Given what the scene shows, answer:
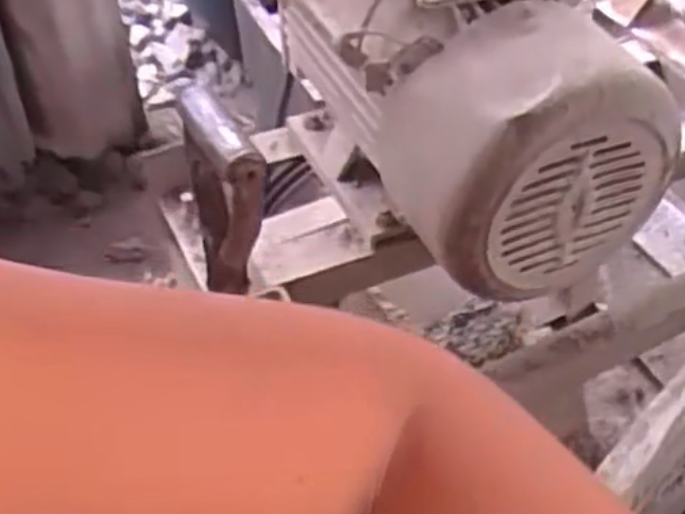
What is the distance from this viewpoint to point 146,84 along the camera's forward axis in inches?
93.85

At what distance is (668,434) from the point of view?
16.18 inches

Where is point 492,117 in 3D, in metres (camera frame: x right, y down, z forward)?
(0.122, -0.113, 0.734)

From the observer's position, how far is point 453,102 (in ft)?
2.517

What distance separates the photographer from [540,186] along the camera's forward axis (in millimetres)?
750

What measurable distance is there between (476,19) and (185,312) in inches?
21.50

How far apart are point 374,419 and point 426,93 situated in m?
0.514

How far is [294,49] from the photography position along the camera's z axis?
99.8 cm

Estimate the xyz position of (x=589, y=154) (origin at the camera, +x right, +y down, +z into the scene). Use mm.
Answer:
(207, -86, 751)

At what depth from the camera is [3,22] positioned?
5.805ft

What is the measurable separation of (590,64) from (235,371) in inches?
19.77

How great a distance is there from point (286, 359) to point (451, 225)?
0.452m

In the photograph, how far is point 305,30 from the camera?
954 millimetres

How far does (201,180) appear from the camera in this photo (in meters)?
0.790

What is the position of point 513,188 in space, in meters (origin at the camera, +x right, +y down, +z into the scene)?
(0.139, -0.056, 0.738)

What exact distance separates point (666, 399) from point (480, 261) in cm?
39.3

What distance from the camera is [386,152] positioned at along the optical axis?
0.881 metres

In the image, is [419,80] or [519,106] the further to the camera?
[419,80]

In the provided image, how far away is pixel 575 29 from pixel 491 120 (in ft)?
0.383
